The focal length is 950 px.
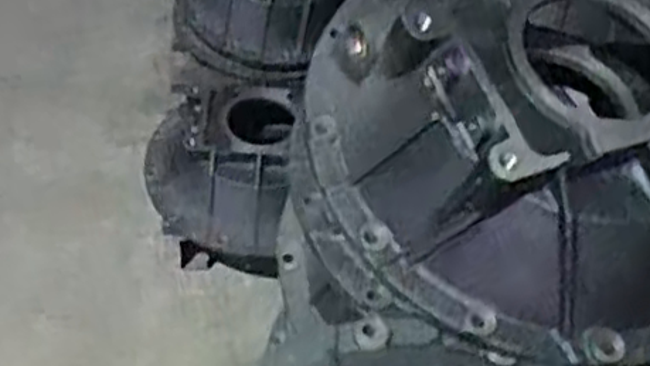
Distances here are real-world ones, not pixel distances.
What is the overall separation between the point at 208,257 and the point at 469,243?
3.668 ft

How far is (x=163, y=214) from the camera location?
1686mm

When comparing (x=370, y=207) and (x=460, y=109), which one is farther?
(x=370, y=207)

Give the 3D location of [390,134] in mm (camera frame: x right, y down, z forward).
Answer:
(49, -37, 716)

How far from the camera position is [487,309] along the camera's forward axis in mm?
704

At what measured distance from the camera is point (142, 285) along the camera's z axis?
1803mm

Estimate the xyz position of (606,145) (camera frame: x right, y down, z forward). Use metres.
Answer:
(0.199, -0.027, 0.678)

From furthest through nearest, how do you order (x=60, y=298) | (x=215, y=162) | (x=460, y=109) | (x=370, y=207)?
(x=60, y=298) → (x=215, y=162) → (x=370, y=207) → (x=460, y=109)

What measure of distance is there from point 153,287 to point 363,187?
1136mm

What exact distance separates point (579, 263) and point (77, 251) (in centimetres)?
134.8

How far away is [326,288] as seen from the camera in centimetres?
86.5

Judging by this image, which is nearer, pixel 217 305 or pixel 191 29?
pixel 217 305

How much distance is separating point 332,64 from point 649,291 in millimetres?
300

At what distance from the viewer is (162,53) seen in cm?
216.0

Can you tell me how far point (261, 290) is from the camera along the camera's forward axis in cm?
174.6

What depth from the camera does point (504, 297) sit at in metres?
0.71

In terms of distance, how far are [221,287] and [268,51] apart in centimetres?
49.4

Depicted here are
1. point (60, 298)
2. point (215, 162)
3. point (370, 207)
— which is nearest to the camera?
point (370, 207)

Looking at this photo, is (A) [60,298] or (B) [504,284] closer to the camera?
(B) [504,284]

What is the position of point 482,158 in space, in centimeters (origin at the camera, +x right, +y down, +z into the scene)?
(10.9, -1.7, 66.4)

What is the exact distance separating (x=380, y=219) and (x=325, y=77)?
12.8cm

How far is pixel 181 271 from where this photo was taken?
1.79 m

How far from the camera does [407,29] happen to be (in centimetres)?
69.4
